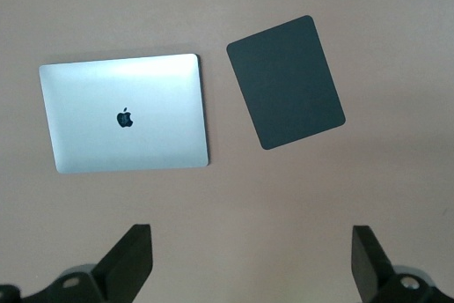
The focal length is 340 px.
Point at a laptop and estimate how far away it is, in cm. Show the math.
Pixel: (124, 114)
Opposite edges: (47, 121), (203, 109)
Apparent size = √((203 - 47)² + (121 - 109)²) = 156 px
Real size ≈ 30.8 cm
Distance = focal length × real size / apparent size = 340 × 30.8 / 156 = 67.1 cm
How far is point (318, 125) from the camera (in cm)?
63.3
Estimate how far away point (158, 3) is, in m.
0.612
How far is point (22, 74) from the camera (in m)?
0.646
